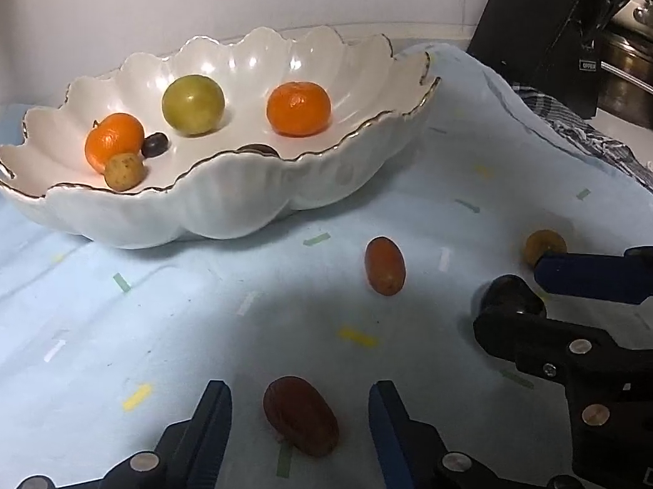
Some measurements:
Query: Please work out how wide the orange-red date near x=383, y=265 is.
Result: 1.9 centimetres
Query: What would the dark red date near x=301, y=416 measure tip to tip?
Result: 3.2 centimetres
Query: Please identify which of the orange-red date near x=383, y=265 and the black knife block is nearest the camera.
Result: The orange-red date
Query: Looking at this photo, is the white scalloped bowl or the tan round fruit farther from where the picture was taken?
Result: The tan round fruit
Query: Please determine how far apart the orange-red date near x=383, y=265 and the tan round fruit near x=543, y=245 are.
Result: 8.6 centimetres
